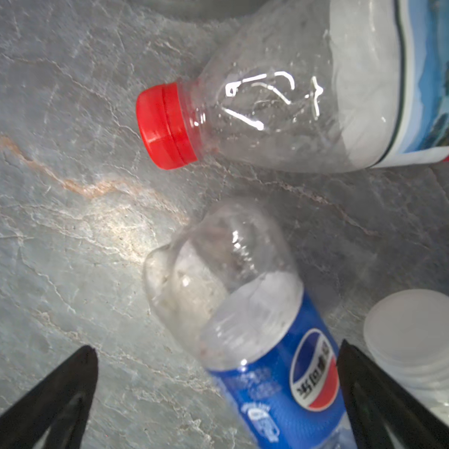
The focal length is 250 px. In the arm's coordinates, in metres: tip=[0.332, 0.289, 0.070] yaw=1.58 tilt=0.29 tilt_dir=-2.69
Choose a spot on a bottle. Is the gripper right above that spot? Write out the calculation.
Bottle: pixel (296, 406)
Going straight down, the gripper lands at: (214, 356)
Gap right in the picture ~ 0.030 m
Gap up in the picture ~ -0.013 m
Picture right, in the arm's axes = (cos(yaw), sin(yaw)) = (cos(1.58), sin(1.58)) = (-0.009, 1.000)
Picture up, in the arm's axes = (-sin(yaw), cos(yaw)) = (-1.000, -0.009)
Move = gap right * picture right + gap up * picture up = 0.030 * (-0.009, 1.000) + (-0.013) * (-1.000, -0.009) = (0.013, 0.030) m
New position = tip + move = (0.332, 0.289) + (0.013, 0.030) = (0.345, 0.319) m
Length of the move = sqrt(0.013**2 + 0.030**2) = 0.033 m
Lined up (within 0.02 m)? 0.033 >= 0.02, so no
